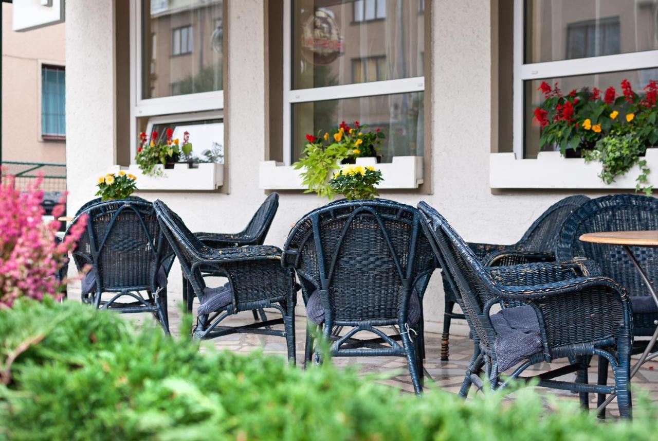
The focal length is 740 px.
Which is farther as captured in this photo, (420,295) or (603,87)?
(603,87)

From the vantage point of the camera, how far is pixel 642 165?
13.3 ft

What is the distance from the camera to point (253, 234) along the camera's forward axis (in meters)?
5.02

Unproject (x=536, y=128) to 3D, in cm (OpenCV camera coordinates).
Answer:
(136, -60, 483)

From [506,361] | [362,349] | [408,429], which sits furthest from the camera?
[362,349]

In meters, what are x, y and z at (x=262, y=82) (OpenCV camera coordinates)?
(-0.54, -1.11, 5.95)

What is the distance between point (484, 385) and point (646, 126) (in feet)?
8.17

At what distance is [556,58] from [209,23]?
10.8ft

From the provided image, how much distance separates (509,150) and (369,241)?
2.12m

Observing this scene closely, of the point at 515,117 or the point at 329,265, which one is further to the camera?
the point at 515,117

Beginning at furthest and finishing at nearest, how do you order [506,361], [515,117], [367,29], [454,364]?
1. [367,29]
2. [515,117]
3. [454,364]
4. [506,361]

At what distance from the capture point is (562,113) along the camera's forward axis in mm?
4449

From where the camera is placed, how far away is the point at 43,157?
16.9 metres

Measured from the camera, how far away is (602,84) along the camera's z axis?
15.0 ft

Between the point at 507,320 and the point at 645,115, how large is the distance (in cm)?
212

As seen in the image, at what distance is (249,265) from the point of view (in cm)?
344

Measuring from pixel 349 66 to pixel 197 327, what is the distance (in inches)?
117

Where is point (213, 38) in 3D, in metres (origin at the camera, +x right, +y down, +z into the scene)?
(-1.04, -1.65, 6.68)

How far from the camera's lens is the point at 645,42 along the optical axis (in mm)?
4477

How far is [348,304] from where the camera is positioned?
3084 millimetres

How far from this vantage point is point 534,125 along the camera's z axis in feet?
15.8

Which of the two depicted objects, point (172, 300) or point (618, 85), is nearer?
point (618, 85)

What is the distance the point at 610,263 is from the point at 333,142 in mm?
2827
